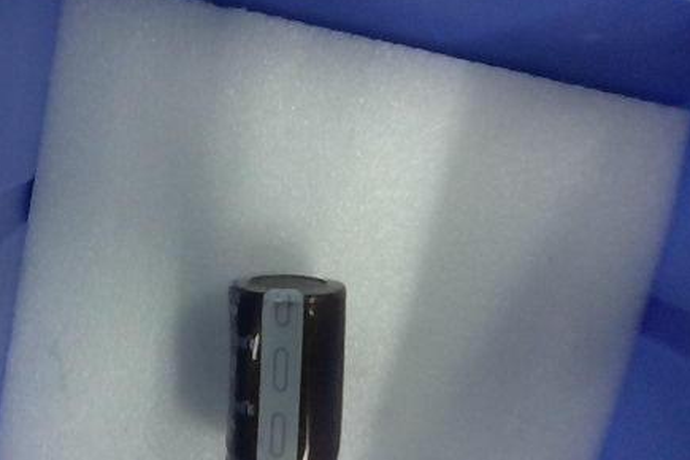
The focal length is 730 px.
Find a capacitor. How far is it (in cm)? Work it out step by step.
Location: (284, 413)
Endpoints: (231, 384), (342, 387)
Size in the image = √((342 - 231)² + (387 - 384)²) = 111 px
Real size ≈ 2.9 cm
Depth = focal length × real size / size in the image = 730 × 2.9 / 111 = 19.1 cm
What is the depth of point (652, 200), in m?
0.220
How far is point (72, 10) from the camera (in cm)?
19.8
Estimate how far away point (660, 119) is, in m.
0.216
